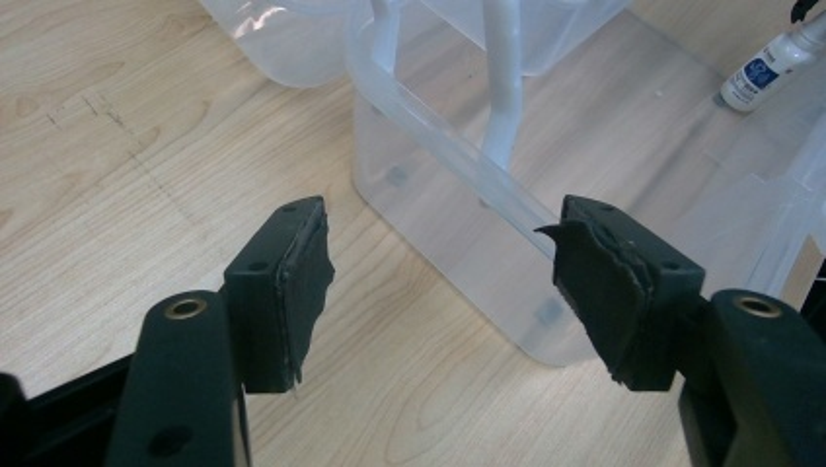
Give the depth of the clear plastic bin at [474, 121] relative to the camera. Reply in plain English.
11.3 in from the camera.
